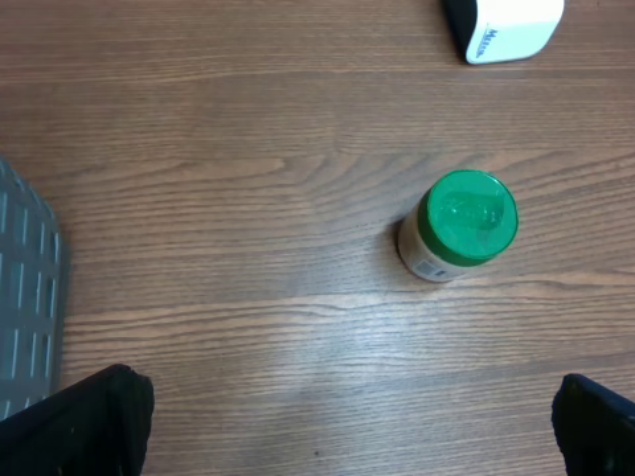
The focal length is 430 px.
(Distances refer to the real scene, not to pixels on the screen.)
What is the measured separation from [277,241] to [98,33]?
0.836 ft

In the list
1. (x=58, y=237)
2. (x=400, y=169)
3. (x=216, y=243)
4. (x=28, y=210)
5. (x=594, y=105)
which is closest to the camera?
(x=28, y=210)

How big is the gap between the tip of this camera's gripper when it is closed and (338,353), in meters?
0.25

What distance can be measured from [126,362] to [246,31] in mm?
311

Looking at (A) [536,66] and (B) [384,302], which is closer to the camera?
(B) [384,302]

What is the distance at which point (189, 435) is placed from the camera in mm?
314

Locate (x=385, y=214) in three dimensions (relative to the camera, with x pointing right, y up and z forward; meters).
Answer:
(0.060, 0.020, 0.369)

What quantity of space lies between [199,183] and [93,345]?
147 mm

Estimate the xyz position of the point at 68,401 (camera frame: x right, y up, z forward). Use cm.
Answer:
(-4.3, -2.8, 7.7)

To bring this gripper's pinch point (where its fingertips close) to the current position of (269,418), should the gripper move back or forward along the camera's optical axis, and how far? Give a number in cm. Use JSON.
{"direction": "forward", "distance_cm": 22.5}

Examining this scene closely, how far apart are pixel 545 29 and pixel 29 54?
1.536ft

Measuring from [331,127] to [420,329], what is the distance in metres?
0.19

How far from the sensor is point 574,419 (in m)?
0.08

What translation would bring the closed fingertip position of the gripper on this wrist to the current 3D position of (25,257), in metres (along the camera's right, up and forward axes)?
(-0.175, 0.023, 0.166)

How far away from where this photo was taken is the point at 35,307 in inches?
10.74

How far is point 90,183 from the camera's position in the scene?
0.36 metres

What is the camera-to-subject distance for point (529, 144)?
39.8 cm

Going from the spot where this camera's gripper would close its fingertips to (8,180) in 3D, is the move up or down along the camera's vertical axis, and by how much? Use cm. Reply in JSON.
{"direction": "up", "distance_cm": 6.5}

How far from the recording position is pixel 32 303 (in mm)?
271

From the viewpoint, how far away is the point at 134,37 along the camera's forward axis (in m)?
0.41

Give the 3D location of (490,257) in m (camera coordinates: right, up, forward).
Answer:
(0.115, -0.013, 0.278)

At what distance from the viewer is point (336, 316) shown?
1.125 ft

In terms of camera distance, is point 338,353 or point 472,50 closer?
point 338,353

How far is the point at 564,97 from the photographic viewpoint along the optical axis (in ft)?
1.37

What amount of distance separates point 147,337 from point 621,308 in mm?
396

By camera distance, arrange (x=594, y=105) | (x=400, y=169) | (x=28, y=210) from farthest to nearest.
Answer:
(x=594, y=105)
(x=400, y=169)
(x=28, y=210)
